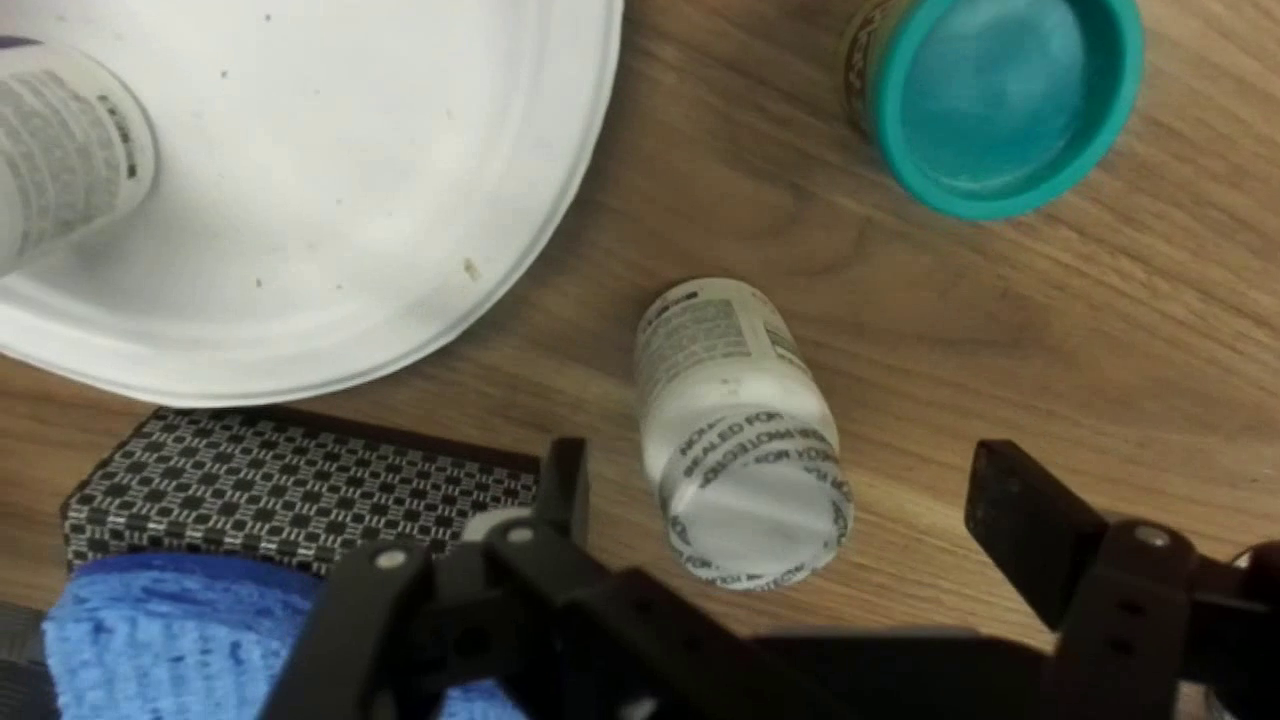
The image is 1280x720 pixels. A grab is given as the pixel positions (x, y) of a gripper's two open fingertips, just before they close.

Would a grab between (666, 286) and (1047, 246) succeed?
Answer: No

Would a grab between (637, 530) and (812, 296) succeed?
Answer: Yes

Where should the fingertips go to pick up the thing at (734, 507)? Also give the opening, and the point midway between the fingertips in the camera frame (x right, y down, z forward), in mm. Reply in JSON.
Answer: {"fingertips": [[605, 468], [873, 398]], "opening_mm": 66, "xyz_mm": [22, 17, 175]}

